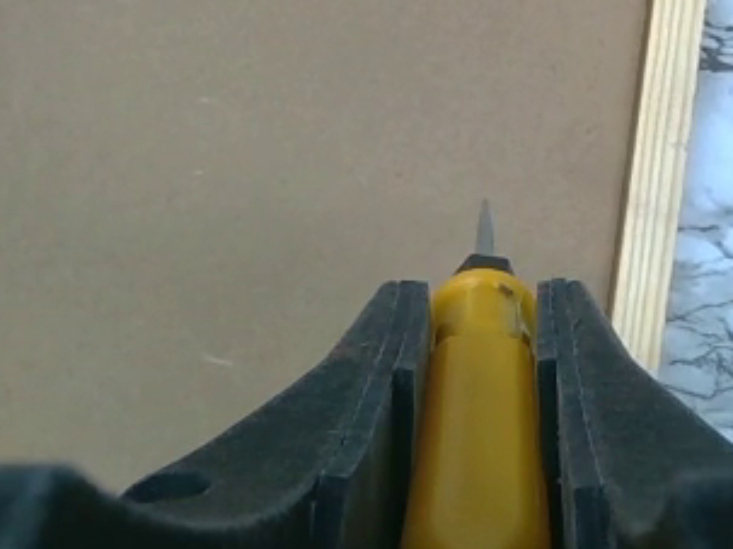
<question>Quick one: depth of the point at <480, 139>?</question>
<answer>It's 10.7 in away.</answer>
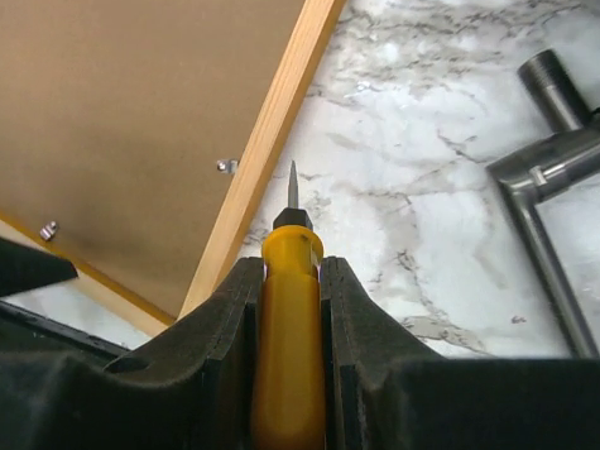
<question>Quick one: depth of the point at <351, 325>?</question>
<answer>It's 3.6 in away.</answer>
